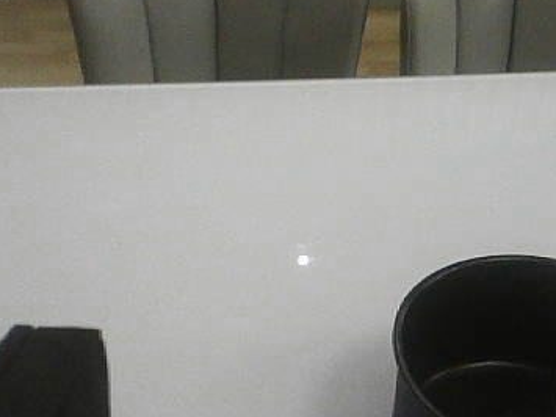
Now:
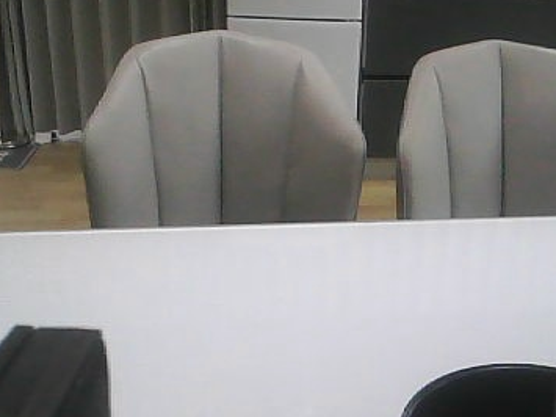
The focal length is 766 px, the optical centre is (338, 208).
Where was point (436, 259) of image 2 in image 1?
[439, 120]
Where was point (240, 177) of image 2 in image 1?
[236, 18]
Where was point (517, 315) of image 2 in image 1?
[520, 184]
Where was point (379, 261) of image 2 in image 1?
[380, 122]
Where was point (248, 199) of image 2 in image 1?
[245, 42]
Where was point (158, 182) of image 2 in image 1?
[150, 23]
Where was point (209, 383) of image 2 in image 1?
[205, 258]
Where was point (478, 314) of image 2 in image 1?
[480, 182]
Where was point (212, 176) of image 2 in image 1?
[206, 16]
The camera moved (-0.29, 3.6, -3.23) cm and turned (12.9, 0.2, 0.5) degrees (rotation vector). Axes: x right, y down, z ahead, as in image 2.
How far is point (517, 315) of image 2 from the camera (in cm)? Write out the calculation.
In image 1: (520, 184)
Lens distortion: small
Without the rotation = (520, 184) rotated by (-12.9, -0.2, -0.5) degrees = (521, 357)
Parallax in y = 357 - 315 = 42 px
Pixels from centre = 357 - 208 = 149 px
Depth = (focal length · move down - pixels from centre · move ahead) / parallax = (766 · 3.6 - 149 · (-3.23)) / 42 = (2757.6 - (-481.27)) / 42 = 3238.87 / 42 = 77.1 cm
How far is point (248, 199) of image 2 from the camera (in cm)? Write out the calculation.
In image 1: (245, 42)
Lens distortion: small
Without the rotation = (245, 42) rotated by (-12.9, -0.2, -0.5) degrees = (244, 218)
Parallax in y = 218 - 199 = 19 px
Pixels from centre = 218 - 208 = 10 px
Depth = (focal length · move down - pixels from centre · move ahead) / parallax = (766 · 3.6 - 10 · (-3.23)) / 19 = (2757.6 - (-32.3)) / 19 = 2789.9 / 19 = 146.8 cm
